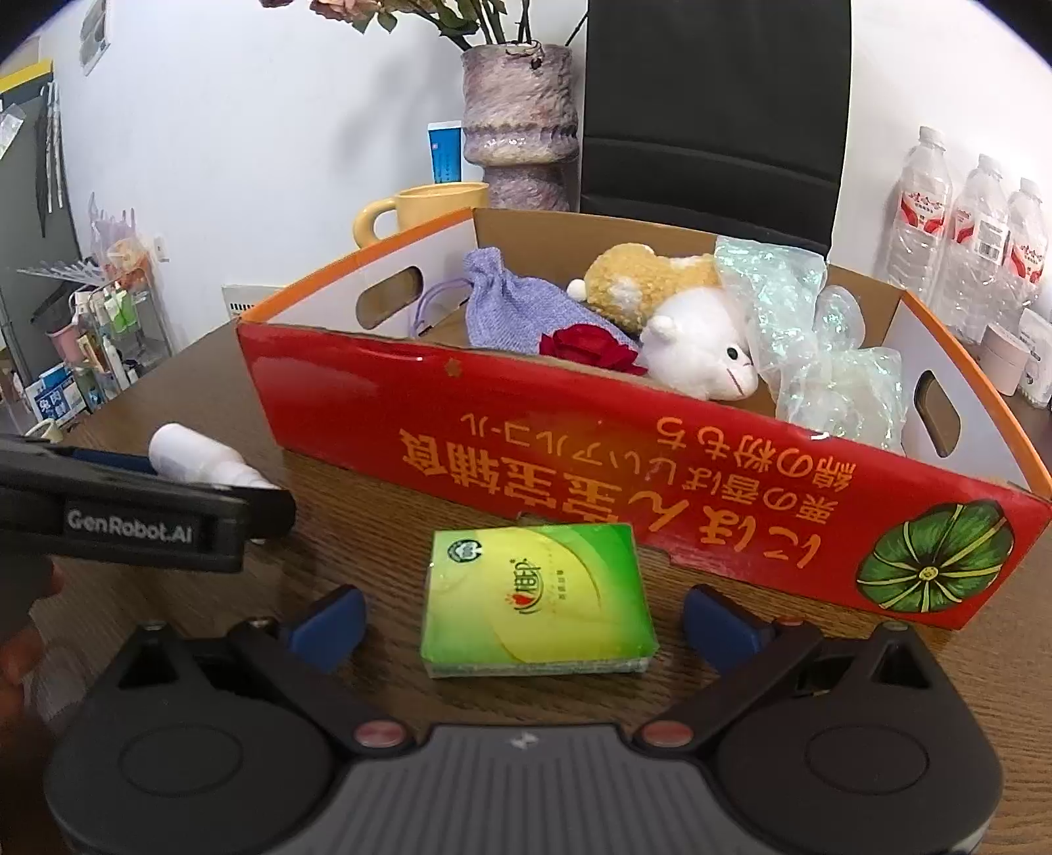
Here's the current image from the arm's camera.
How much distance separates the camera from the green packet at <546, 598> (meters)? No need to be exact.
Around 0.14 meters

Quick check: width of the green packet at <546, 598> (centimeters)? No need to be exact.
Around 6 centimeters

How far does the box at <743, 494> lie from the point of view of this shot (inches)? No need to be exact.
Around 5 inches

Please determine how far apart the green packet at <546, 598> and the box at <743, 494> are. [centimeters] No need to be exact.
Around 7 centimeters

